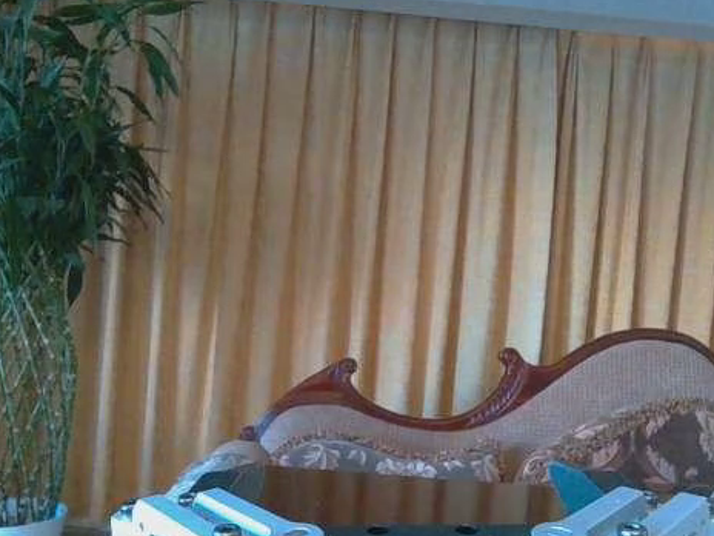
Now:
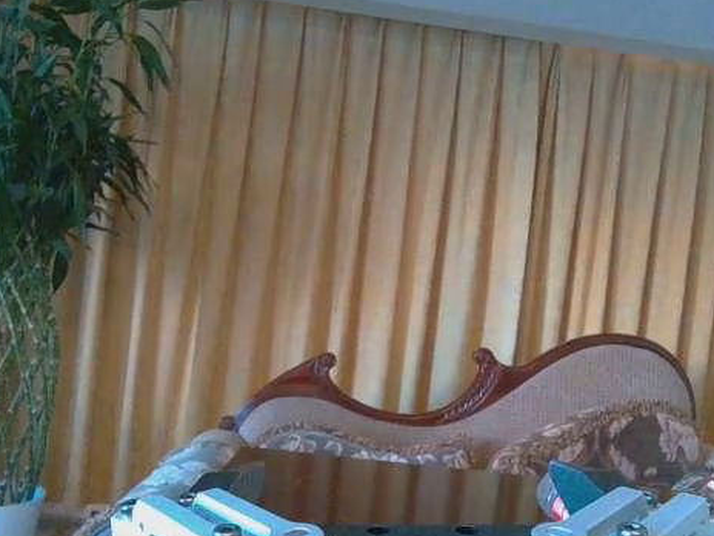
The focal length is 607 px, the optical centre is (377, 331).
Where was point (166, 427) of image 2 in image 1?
[189, 439]
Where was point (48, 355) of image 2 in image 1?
[65, 369]
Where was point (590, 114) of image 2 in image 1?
[611, 102]
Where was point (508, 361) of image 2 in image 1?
[535, 360]
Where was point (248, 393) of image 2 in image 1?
[269, 402]
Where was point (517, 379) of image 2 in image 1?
[545, 379]
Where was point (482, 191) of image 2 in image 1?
[501, 187]
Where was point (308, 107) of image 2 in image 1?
[320, 108]
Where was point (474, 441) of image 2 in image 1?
[503, 445]
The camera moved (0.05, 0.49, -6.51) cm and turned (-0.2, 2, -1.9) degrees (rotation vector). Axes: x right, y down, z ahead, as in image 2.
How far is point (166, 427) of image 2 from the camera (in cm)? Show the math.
In image 1: (189, 439)
Lens distortion: small
With the camera's turn undone = (189, 439) rotated by (0.2, -2, 1.9) degrees = (162, 431)
Shift in x = 162 - 166 = -4 px, too small to triangulate
Estimated depth ≈ 266.5 cm
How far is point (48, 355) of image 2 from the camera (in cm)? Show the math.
In image 1: (65, 369)
Lens distortion: small
With the camera's turn undone = (65, 369) rotated by (0.2, -2, 1.9) degrees = (37, 357)
Shift in x = 37 - 48 = -11 px
Pixels from centre = 37 - 377 = -340 px
Depth = (focal length × move right - pixels from centre × move ahead) / shift = (607 × 0.05 - (-340) × (-6.51)) / (-11) = (30.35 - 2213.4) / (-11) = -2183.05 / (-11) = 198.5 cm
